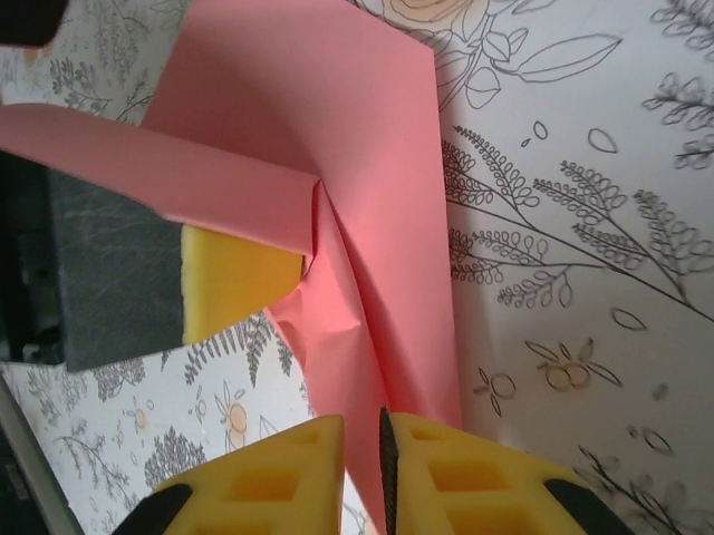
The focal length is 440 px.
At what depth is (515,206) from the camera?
0.101 meters

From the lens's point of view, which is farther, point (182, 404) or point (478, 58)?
point (182, 404)

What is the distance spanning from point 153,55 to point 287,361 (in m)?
0.167

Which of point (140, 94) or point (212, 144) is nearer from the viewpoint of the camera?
point (212, 144)

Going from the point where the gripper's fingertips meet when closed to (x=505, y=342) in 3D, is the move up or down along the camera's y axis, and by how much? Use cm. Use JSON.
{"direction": "up", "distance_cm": 1.8}

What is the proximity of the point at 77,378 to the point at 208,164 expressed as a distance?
0.220 metres

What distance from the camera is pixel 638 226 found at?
0.281ft

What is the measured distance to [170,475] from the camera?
19.6cm

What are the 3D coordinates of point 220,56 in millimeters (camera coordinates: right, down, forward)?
(-51, -76, 157)

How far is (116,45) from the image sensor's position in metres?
0.236

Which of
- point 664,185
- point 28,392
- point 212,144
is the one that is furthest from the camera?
point 28,392

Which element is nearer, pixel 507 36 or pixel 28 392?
pixel 507 36

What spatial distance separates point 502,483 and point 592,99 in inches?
3.06

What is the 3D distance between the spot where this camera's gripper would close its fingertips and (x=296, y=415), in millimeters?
59

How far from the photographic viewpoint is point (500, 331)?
10.3 centimetres

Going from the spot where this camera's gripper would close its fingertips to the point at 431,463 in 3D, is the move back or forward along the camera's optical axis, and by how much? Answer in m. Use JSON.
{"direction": "back", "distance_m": 0.024}

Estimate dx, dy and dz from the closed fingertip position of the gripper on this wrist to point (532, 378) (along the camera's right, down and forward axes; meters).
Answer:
(0.038, -0.010, 0.005)

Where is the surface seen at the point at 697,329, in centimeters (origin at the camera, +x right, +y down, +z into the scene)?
(6.2, 1.2, 8.0)

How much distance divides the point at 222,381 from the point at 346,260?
82 millimetres

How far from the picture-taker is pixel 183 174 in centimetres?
11.1

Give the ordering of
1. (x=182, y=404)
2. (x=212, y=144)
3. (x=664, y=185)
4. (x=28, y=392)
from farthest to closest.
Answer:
(x=28, y=392)
(x=182, y=404)
(x=212, y=144)
(x=664, y=185)

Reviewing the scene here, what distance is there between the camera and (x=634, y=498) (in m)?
0.085

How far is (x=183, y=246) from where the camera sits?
0.349 ft

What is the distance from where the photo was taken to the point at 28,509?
0.305 m

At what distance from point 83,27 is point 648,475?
348 millimetres

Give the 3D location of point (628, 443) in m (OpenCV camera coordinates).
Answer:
(0.054, 0.035, 0.086)

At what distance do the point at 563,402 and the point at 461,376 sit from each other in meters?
0.024
